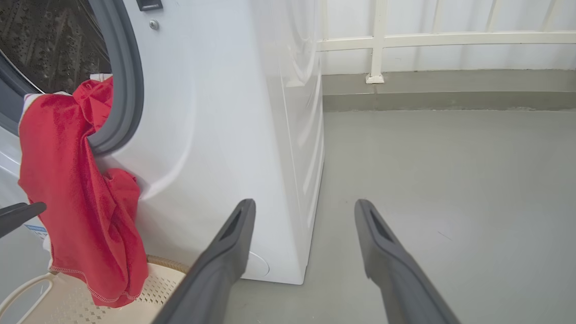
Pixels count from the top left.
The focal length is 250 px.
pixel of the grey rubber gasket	[124, 85]
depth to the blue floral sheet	no blue floral sheet in view
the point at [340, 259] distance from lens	49 centimeters
